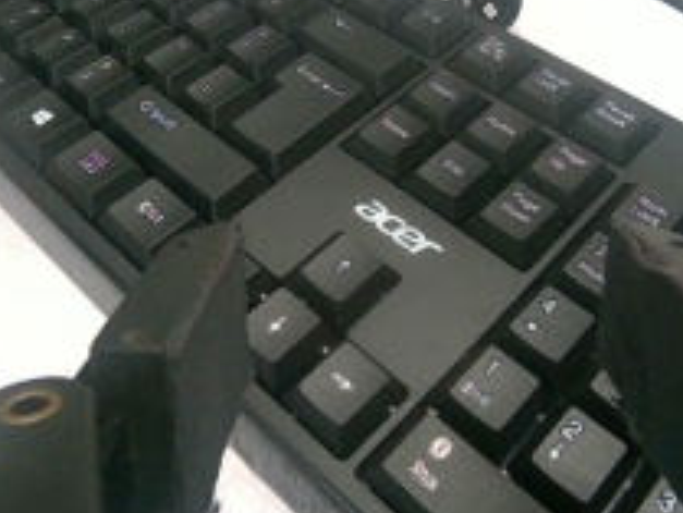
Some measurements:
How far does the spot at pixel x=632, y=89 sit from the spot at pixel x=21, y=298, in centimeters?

18cm

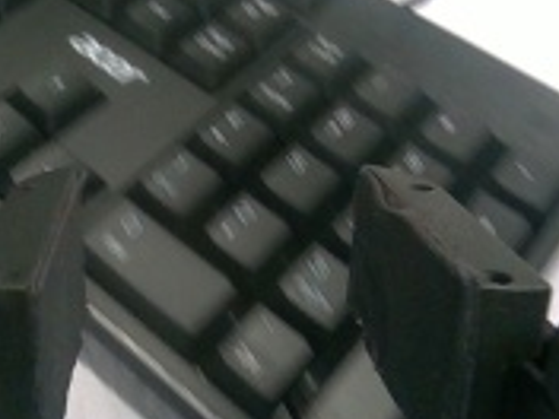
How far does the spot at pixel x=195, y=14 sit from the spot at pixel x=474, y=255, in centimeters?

13cm

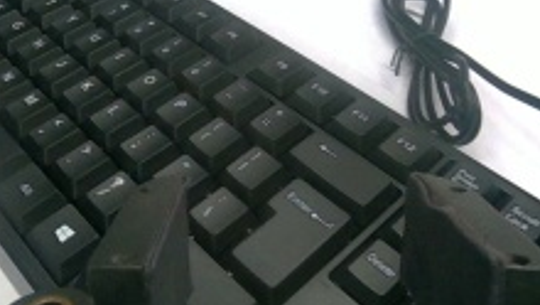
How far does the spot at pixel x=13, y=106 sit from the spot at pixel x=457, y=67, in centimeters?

17cm

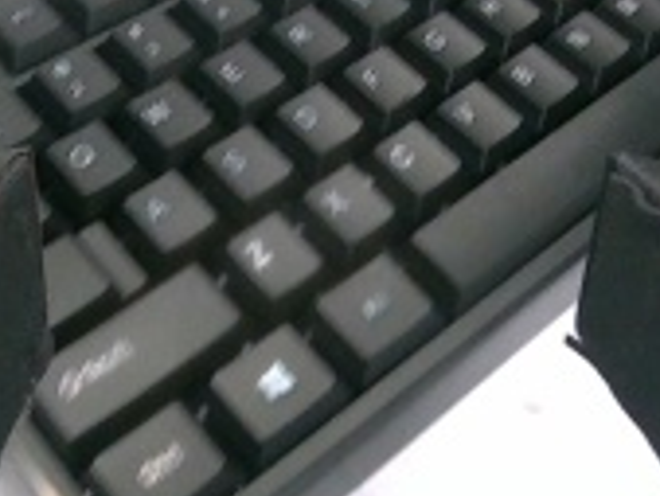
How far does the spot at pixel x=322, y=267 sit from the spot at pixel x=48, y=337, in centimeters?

6cm

